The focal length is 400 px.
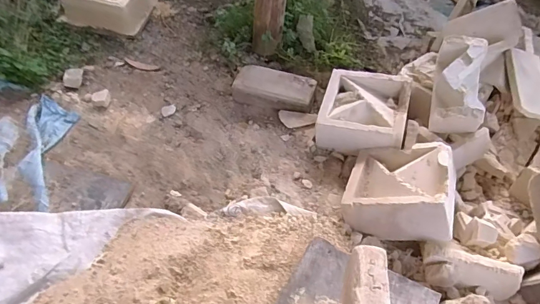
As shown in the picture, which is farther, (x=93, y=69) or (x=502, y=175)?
(x=93, y=69)

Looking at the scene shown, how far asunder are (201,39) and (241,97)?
35.0 centimetres

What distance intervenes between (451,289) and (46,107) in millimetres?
1027

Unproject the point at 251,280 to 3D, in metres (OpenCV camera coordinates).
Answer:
(-0.030, 0.222, 0.685)

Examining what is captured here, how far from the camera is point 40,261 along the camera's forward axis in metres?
0.744

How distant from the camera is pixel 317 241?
2.429 ft

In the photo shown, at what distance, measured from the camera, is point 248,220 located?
0.810 metres

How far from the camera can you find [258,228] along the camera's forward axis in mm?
790

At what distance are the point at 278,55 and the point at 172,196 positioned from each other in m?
0.540

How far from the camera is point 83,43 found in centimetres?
126.9

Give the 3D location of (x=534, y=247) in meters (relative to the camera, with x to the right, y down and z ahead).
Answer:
(0.506, 0.182, 0.737)

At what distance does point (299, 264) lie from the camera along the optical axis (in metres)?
0.707

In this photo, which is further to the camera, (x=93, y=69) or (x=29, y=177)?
(x=93, y=69)

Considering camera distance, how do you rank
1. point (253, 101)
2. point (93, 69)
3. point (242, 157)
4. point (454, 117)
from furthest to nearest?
1. point (93, 69)
2. point (253, 101)
3. point (242, 157)
4. point (454, 117)

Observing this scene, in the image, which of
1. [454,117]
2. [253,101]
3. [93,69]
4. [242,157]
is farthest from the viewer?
[93,69]

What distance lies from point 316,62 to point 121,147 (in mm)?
577

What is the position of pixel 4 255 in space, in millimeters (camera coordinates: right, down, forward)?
(-480, 189, 744)

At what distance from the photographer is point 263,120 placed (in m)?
1.051

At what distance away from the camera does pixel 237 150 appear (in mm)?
979

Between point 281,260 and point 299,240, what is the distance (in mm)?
63

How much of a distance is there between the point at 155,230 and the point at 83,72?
59.7 centimetres

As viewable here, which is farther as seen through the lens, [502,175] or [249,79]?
[249,79]

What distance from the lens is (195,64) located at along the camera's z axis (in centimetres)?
121.8
